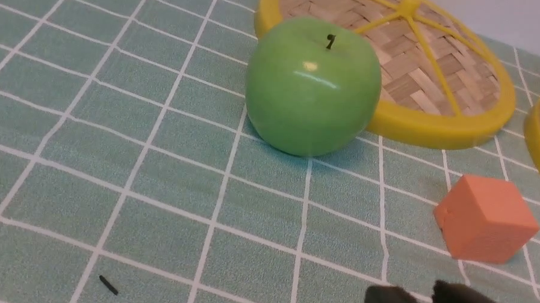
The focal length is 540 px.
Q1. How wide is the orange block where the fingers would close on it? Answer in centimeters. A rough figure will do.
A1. ~5 centimetres.

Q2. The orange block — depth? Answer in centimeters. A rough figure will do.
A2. ~29 centimetres.

